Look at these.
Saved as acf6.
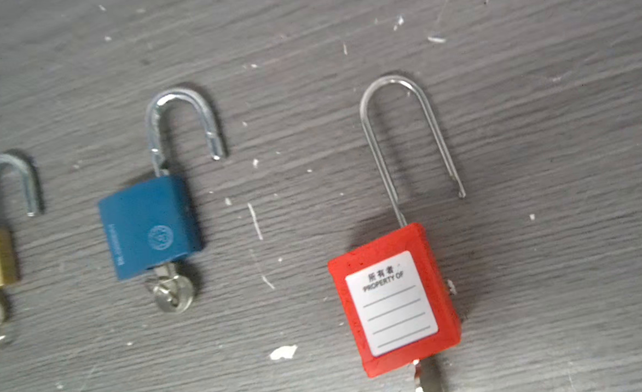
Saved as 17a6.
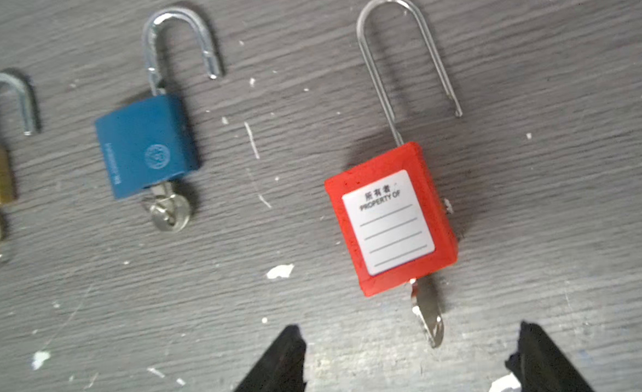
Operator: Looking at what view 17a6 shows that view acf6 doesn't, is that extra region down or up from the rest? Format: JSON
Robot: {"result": "down"}
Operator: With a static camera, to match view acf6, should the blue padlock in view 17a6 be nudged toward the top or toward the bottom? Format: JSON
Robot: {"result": "toward the bottom"}
